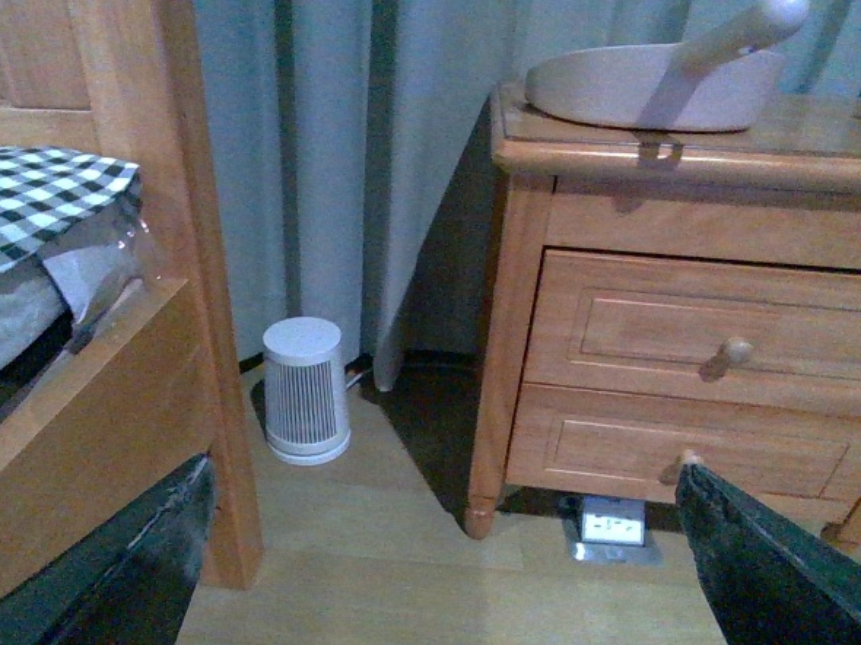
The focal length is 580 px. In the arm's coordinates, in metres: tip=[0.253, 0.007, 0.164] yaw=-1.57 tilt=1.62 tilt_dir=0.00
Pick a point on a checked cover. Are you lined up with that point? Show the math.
Checked cover: pixel (8, 205)
Spot straight below the gripper: below the picture
Gap right in the picture ~ -0.223 m
Gap up in the picture ~ 0.247 m
Picture right, in the arm's axes = (cos(yaw), sin(yaw)) = (cos(-1.57), sin(-1.57)) = (0.001, -1.000)
Picture up, in the arm's axes = (-sin(yaw), cos(yaw)) = (1.000, 0.001)
Move = gap right * picture right + gap up * picture up = -0.223 * (0.001, -1.000) + 0.247 * (1.000, 0.001) = (0.247, 0.223) m
Target = tip + move = (0.253, 0.007) + (0.247, 0.223) = (0.500, 0.230) m
Distance to move = sqrt(0.247**2 + 0.223**2) = 0.333 m
Lined up (within 0.02 m)? 0.333 >= 0.02, so no
